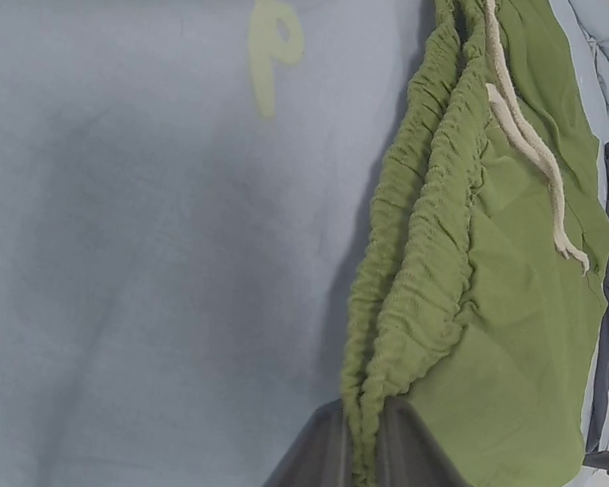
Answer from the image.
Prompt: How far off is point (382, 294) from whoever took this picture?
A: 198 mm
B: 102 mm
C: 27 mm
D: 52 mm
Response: B

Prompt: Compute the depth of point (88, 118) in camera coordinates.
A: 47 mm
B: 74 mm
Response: B

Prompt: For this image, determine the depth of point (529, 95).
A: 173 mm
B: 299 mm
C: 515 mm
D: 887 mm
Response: A

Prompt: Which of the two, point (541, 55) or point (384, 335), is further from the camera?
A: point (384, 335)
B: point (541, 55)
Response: B

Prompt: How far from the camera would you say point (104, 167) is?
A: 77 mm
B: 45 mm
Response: A

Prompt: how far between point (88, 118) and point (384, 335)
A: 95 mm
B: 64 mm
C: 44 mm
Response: A

